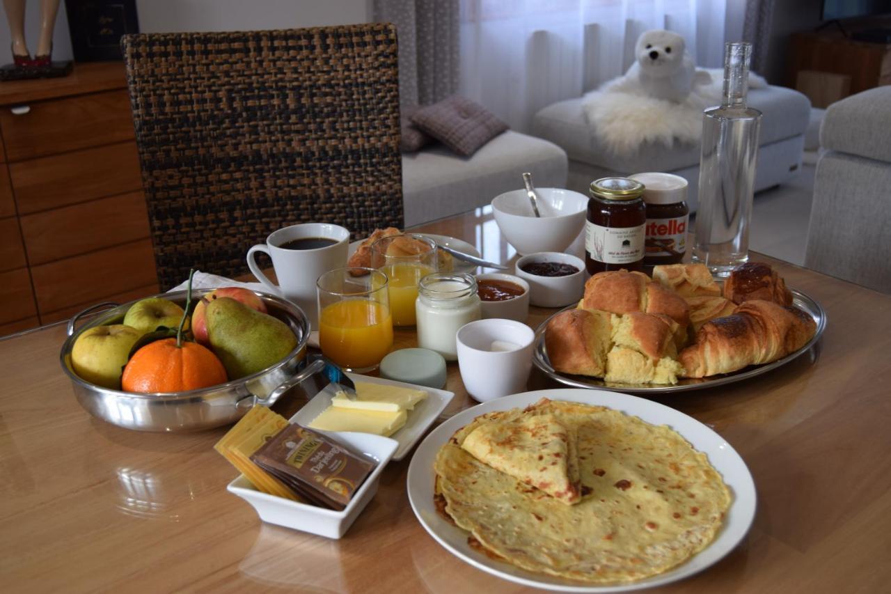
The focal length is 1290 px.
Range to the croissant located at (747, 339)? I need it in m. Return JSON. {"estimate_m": 1.25}
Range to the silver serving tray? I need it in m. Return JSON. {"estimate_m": 1.24}
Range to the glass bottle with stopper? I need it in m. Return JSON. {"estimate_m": 1.48}
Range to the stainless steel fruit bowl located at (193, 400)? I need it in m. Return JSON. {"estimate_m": 1.16}
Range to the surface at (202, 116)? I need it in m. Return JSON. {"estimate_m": 1.82}
